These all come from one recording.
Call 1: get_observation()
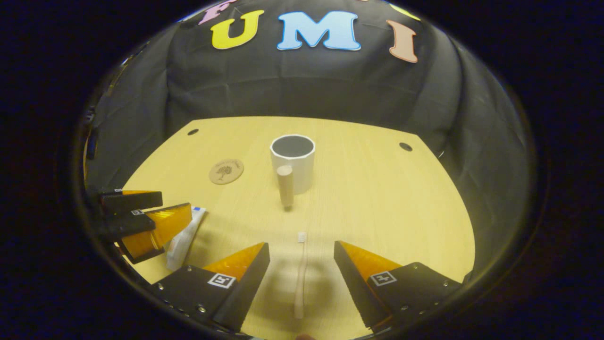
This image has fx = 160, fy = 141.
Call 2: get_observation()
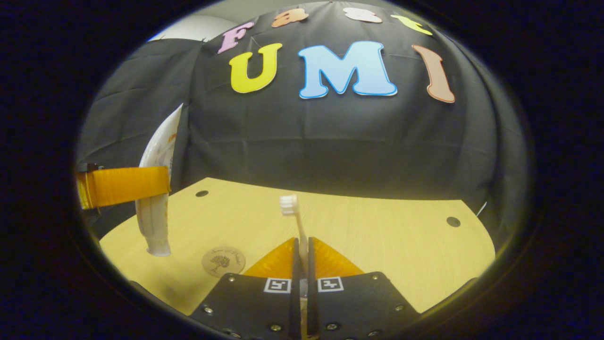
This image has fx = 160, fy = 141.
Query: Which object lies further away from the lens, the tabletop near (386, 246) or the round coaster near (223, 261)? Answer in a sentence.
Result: Of the tabletop near (386, 246) and the round coaster near (223, 261), the one sitting further away is the tabletop.
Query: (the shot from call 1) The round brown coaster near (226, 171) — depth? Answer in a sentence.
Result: The camera is separated from the round brown coaster near (226, 171) by 342 mm.
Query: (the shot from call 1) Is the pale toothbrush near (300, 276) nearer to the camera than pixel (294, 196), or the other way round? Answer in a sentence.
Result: Of pixel (294, 196) and the pale toothbrush near (300, 276), nearest the camera position is the pale toothbrush near (300, 276).
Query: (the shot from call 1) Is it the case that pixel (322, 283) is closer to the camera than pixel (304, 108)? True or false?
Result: True
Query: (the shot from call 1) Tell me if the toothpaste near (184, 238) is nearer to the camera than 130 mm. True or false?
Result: False
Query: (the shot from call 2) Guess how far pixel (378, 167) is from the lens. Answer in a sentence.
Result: The estimated depth of pixel (378, 167) from the camera is 510 mm.
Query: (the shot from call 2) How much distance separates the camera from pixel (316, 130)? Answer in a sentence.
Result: The estimated depth of pixel (316, 130) from the camera is 554 mm.
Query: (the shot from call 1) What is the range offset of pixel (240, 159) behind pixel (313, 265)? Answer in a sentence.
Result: From the camera, pixel (240, 159) is more distant than pixel (313, 265) by 192 mm.
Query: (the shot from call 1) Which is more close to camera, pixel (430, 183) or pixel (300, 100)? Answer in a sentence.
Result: Depth-wise, of pixel (430, 183) and pixel (300, 100), the nearer is pixel (430, 183).
